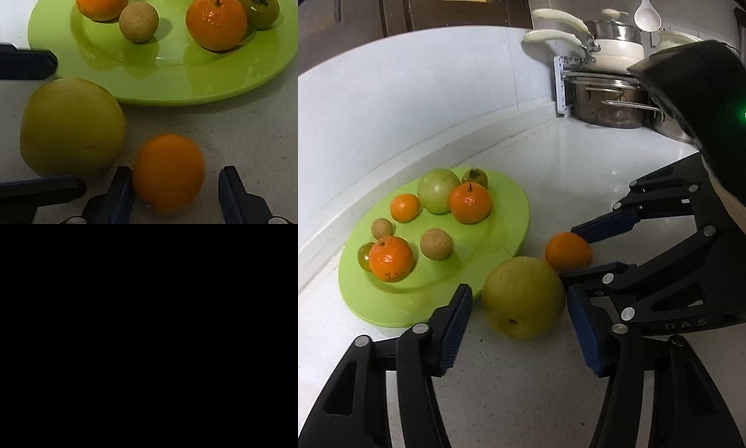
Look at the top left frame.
Q1. Is the breadth of the loose orange seen at (169, 172) smaller than 0.01 metres? True or false?
A1. false

Q2. Give the depth of the green plate seen at (284, 60) relative to the camera. [m]
A2. 0.155

Q3. depth of the loose orange seen at (169, 172)
[m]
A3. 0.099

Q4. How far off is the loose orange seen at (169, 172) from the green plate seen at (284, 60)? [m]
A4. 0.104

